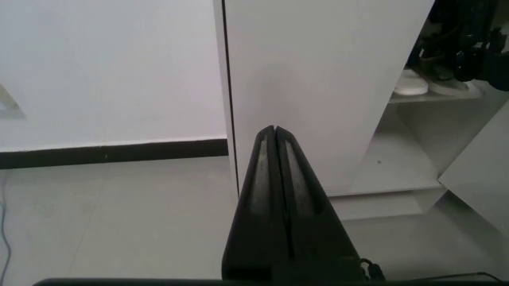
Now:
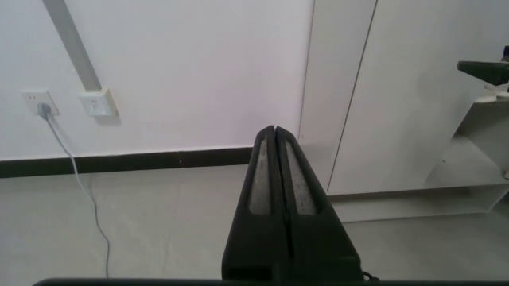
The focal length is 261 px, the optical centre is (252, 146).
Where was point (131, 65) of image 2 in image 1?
[12, 51]
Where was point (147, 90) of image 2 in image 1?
[42, 79]
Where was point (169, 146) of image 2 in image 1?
[87, 140]
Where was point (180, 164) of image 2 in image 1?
[104, 159]
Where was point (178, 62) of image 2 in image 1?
[69, 47]
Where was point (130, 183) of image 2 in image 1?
[49, 180]
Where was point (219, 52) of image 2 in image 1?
[114, 34]
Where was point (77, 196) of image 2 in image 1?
out of view
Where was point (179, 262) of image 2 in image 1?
[83, 270]
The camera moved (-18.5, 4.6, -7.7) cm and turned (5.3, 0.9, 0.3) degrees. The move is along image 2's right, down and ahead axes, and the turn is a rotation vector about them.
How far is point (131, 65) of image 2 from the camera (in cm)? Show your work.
Same point in image 1: (12, 51)
Lens distortion: small
Corrected for the turn = (12, 51) rotated by (-5.3, -0.9, -0.3) degrees = (11, 78)
Parallax in x = 11 − 131 = -120 px
Pixels from centre = 11 − 252 = -241 px
Depth = (focal length × move right − pixels from centre × move ahead) ÷ parallax = (261 × (-18.5) − (-241) × (-7.7)) ÷ (-120) = (-4828.5 − 1855.7) ÷ (-120) = -6684.2 ÷ (-120) = 55.7 cm
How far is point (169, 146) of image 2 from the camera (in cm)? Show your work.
Same point in image 1: (87, 140)
Lens distortion: small
Corrected for the turn = (87, 140) rotated by (-5.3, -0.9, -0.3) degrees = (81, 165)
Parallax in x = 81 − 169 = -88 px
Pixels from centre = 81 − 252 = -171 px
Depth = (focal length × move right − pixels from centre × move ahead) ÷ parallax = (261 × (-18.5) − (-171) × (-7.7)) ÷ (-88) = (-4828.5 − 1316.7) ÷ (-88) = -6145.2 ÷ (-88) = 69.8 cm
